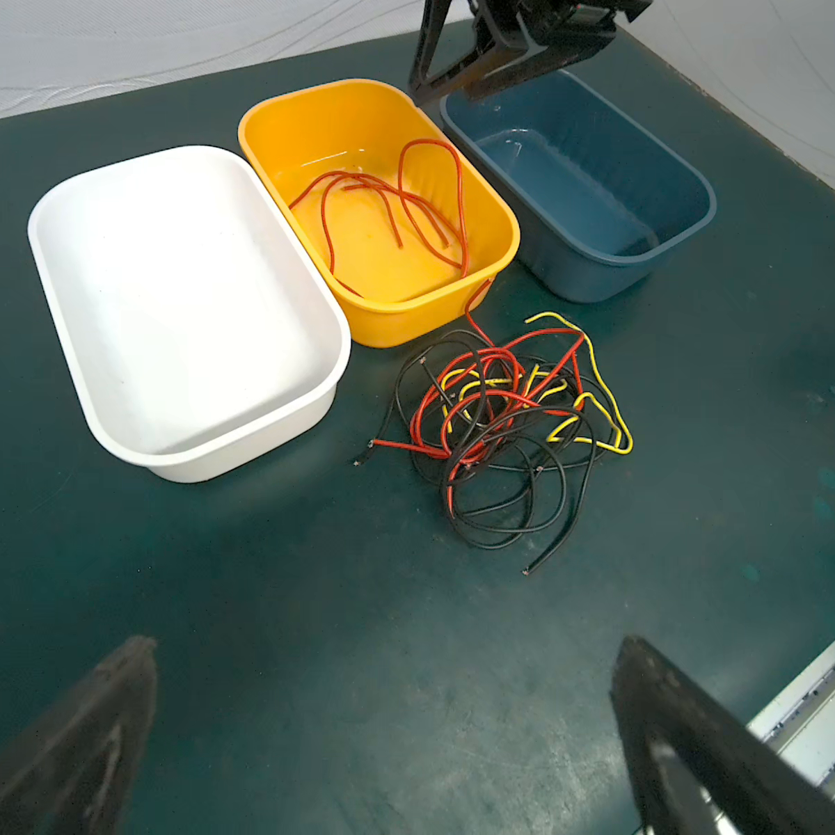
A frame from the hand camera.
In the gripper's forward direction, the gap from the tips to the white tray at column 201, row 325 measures 0.302 metres.
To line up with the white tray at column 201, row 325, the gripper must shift left.
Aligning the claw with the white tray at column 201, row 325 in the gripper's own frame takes 0.140 metres left and 0.029 metres down.
